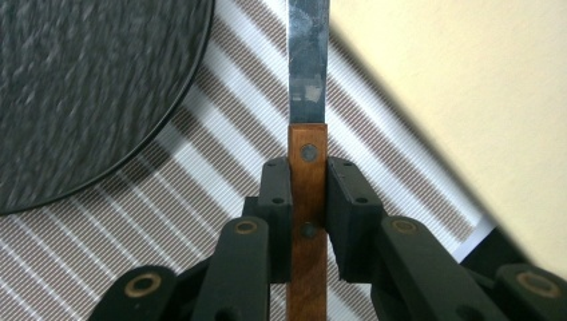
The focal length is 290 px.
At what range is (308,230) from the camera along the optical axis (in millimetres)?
92

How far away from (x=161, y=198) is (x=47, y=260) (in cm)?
6.5

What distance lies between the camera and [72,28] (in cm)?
14.4

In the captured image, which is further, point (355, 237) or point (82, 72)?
point (82, 72)

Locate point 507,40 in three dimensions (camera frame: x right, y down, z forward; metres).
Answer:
(0.130, -0.070, 0.168)

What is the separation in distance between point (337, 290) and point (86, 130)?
0.155 m

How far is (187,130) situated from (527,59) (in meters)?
0.200

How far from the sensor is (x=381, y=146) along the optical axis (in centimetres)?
16.5

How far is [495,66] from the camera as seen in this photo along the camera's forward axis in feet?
0.547

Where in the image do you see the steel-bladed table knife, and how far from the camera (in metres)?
(308,100), 0.090 metres

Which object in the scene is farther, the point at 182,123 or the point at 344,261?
the point at 182,123

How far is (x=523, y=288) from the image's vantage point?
0.176 ft

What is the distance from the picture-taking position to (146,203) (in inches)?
6.09

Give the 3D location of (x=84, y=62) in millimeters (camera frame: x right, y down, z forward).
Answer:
(-100, -49, 144)

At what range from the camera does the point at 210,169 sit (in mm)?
158

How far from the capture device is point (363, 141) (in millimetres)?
164

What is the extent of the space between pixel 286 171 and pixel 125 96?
0.335 ft

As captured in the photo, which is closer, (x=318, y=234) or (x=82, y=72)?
(x=318, y=234)
